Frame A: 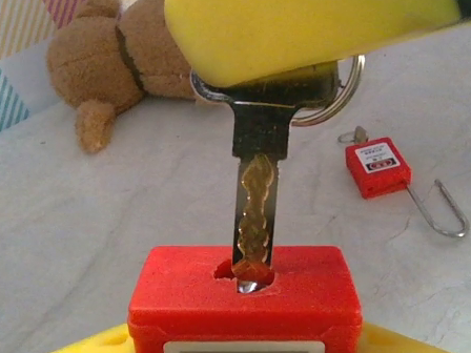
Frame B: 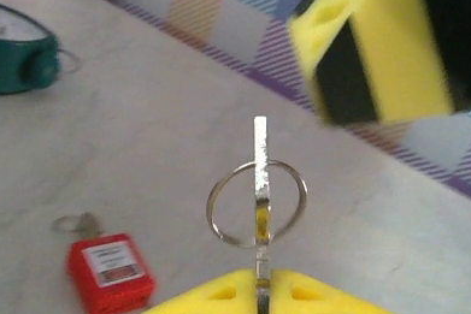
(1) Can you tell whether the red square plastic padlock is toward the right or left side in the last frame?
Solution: Left
